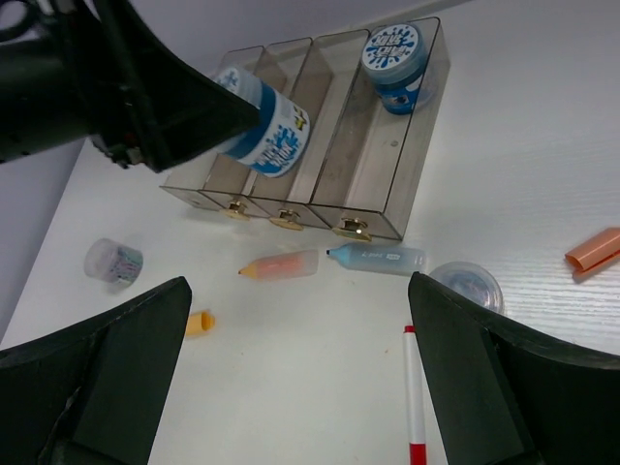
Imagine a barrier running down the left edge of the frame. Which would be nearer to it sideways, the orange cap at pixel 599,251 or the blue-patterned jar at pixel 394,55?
the blue-patterned jar
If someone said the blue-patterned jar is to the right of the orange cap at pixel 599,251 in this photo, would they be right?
no
